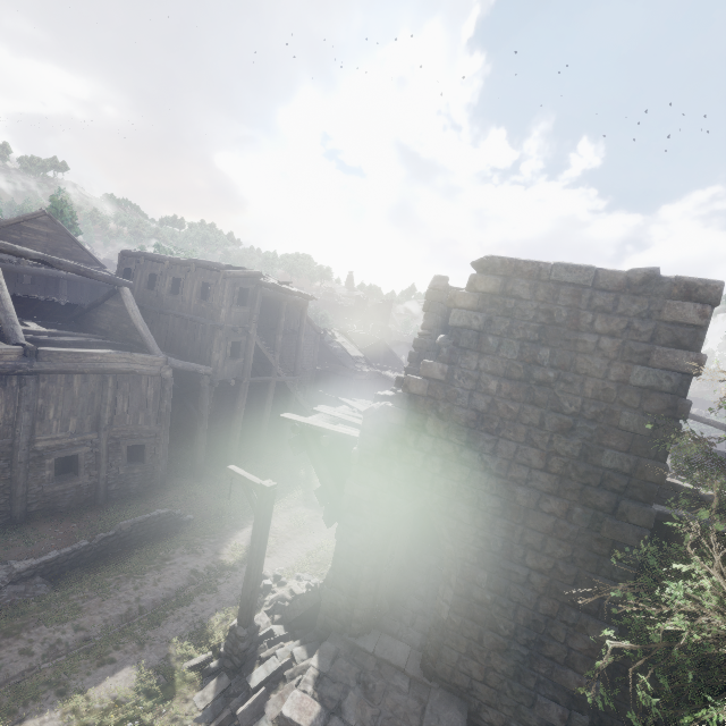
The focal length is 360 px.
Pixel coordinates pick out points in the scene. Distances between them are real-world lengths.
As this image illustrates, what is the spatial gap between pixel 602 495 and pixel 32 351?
643 inches

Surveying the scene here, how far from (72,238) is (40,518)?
77.2ft

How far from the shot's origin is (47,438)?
484 inches

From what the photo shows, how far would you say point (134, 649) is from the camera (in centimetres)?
859

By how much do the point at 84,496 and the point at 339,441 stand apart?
33.8 ft

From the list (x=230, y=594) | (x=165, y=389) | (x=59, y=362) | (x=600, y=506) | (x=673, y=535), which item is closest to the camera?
(x=600, y=506)

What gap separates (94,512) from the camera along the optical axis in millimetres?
13586

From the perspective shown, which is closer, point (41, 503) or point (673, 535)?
point (673, 535)

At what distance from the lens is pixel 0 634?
8.15 m

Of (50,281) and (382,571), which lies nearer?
(382,571)

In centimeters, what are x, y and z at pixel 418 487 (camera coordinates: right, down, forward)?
(127, 288, 841)

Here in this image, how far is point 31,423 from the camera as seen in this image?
38.8 feet

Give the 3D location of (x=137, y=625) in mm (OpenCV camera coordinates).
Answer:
(-5665, 6607, 9133)

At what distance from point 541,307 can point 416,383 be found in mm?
3019

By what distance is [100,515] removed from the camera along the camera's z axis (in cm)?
1327

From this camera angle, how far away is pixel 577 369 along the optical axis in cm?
714

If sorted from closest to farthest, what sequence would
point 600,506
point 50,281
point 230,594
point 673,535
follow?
1. point 600,506
2. point 673,535
3. point 230,594
4. point 50,281

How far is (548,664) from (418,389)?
20.4 feet

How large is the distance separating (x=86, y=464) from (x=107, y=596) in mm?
5668

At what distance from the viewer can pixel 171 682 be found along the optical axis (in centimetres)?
812

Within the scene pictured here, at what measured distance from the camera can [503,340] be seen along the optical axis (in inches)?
301

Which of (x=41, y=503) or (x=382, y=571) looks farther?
(x=41, y=503)

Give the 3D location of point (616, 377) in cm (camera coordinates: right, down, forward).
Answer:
(483, 27, 691)
